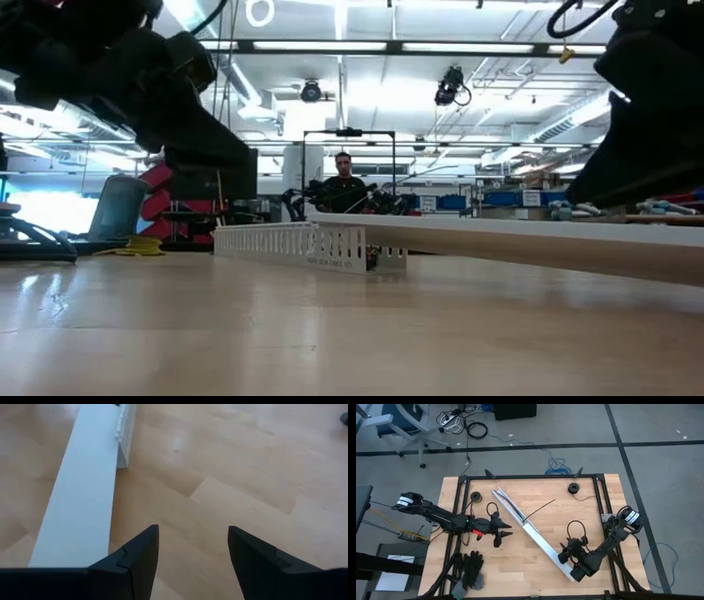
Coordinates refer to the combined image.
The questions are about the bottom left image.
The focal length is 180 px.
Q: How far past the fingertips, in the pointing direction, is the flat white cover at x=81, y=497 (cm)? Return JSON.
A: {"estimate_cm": 5.5}
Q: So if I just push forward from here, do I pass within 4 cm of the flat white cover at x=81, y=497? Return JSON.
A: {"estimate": false}
